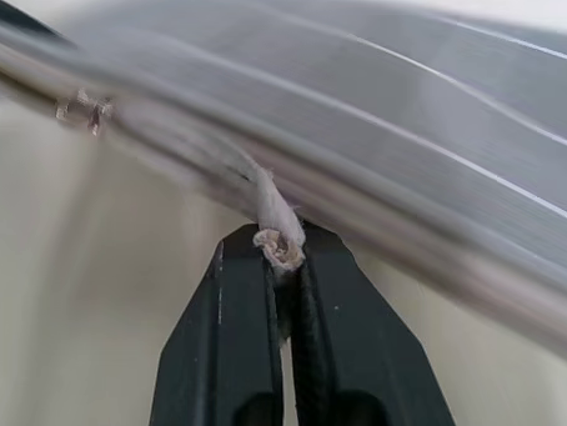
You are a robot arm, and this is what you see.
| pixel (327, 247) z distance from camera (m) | 0.079 |
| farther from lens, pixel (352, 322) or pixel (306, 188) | pixel (306, 188) |
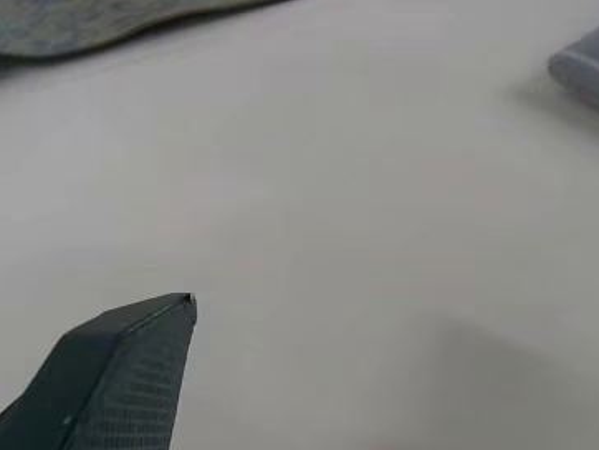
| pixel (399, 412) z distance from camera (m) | 0.120 |
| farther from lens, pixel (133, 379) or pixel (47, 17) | pixel (47, 17) |
